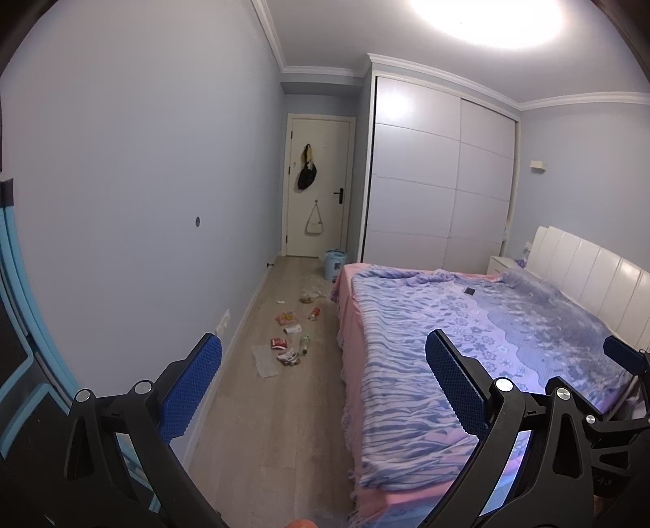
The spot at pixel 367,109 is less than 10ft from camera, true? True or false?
True.

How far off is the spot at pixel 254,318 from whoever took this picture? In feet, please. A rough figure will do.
About 7ft.

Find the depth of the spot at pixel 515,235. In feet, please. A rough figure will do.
About 8ft.

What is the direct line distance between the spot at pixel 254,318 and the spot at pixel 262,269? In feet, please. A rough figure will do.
About 2ft.

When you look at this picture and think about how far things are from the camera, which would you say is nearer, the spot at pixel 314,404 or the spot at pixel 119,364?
The spot at pixel 119,364.

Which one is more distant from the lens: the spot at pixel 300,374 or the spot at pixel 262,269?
The spot at pixel 262,269.

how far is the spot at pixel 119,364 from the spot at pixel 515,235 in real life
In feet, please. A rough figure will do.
About 12ft.

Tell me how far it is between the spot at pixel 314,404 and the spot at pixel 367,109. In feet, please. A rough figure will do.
About 9ft.

